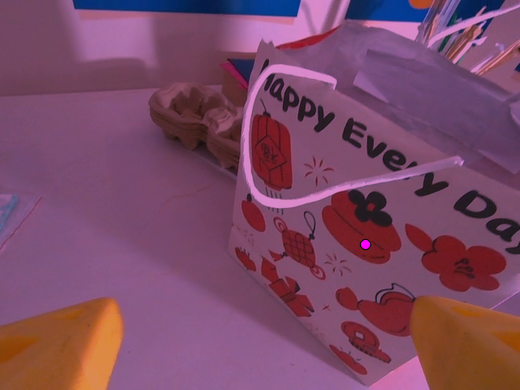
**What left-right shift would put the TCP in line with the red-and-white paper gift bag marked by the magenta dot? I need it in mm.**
Right: 70 millimetres.

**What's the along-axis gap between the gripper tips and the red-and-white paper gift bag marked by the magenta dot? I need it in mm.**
113 millimetres.

